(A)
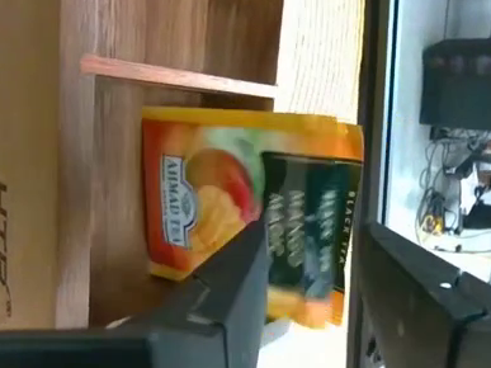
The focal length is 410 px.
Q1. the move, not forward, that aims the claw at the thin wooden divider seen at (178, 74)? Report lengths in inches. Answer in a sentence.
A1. Adjust 1.5 inches left and 1.6 inches up.

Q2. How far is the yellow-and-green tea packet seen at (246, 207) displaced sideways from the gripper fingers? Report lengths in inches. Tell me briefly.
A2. About 0.8 inches left.

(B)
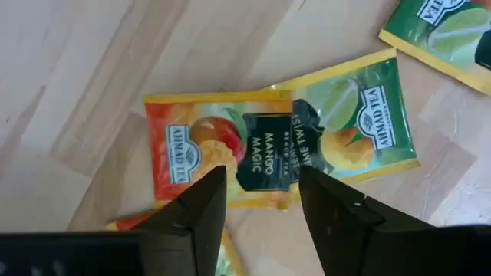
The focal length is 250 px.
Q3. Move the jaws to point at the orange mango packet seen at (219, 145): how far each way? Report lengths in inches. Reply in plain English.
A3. Needs 0.9 inches left and 0.2 inches up to point at the orange mango packet seen at (219, 145).

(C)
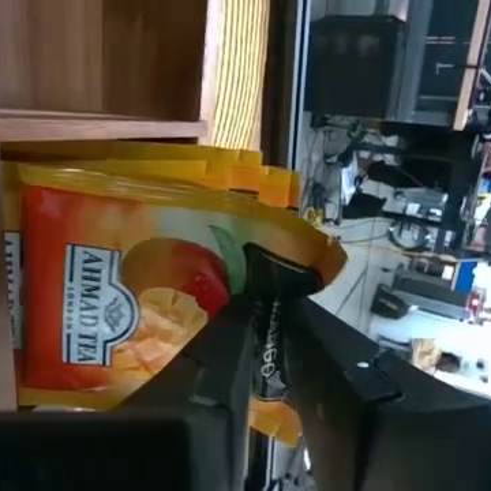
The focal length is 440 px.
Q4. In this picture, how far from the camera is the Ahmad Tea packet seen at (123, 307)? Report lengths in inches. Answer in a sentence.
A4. The camera is 3.9 inches from the Ahmad Tea packet seen at (123, 307).

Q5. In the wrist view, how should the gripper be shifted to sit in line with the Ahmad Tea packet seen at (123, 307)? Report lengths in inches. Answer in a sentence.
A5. That's 1.4 inches left and 0.3 inches up.

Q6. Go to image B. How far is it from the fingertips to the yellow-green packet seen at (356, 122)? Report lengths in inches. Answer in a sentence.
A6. It's 2.3 inches.

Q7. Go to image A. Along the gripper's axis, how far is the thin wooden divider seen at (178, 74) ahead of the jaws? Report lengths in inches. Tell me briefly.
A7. 0.6 inches from the fingertips.

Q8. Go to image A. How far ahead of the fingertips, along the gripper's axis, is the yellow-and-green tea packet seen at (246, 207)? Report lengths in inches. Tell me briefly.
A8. 0.8 inches or so.

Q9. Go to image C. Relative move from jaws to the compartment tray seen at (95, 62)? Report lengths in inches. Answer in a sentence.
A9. Head 2.1 inches left, 2.4 inches up and 2.1 inches forward.

